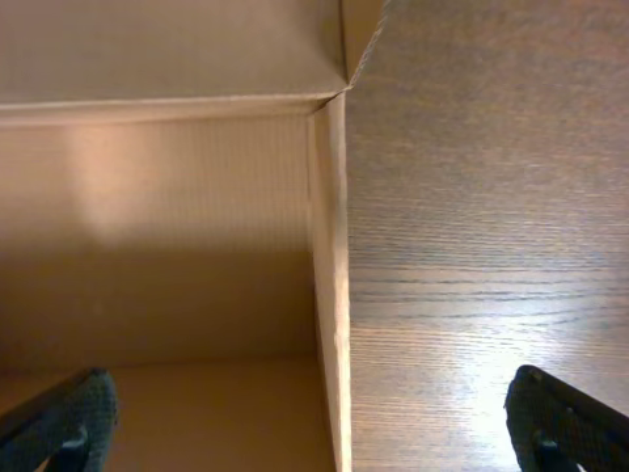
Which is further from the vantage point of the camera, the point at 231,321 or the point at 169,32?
the point at 231,321

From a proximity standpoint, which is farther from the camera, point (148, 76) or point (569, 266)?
point (569, 266)

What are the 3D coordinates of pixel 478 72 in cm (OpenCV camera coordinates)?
(8.2, -8.1, 21.0)

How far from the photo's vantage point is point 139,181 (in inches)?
8.47

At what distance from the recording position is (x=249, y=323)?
238 millimetres

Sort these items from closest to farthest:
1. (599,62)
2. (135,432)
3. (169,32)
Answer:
1. (169,32)
2. (135,432)
3. (599,62)

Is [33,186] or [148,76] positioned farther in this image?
[33,186]

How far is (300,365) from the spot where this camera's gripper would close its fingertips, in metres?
0.146

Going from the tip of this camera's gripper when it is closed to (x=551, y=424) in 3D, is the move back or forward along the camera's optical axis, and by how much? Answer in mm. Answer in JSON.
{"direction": "back", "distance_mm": 17}

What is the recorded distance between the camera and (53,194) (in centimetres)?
21.4

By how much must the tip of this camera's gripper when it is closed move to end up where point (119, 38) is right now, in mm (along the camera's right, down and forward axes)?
(-53, -88, 22)

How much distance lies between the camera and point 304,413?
19.9cm

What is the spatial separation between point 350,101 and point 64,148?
14.3 centimetres

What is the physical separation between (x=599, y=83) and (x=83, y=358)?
31.3 cm

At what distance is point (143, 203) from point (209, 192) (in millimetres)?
34

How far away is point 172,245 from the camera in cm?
22.4

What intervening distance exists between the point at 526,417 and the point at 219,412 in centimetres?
15.2

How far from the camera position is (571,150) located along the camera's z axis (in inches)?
8.76

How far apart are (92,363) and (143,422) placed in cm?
6.4

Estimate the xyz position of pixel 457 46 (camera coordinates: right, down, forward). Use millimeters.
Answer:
(70, -92, 206)

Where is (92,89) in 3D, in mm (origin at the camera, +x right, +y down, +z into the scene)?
(-62, -41, 119)

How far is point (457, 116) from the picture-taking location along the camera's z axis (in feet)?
0.705

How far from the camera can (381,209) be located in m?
0.225

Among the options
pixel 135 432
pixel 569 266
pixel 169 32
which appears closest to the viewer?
pixel 169 32

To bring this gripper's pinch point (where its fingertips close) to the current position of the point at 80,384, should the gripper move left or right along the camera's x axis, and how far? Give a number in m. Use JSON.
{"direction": "left", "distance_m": 0.046}

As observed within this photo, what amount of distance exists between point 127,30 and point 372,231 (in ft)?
0.488

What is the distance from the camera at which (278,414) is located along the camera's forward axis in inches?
7.83
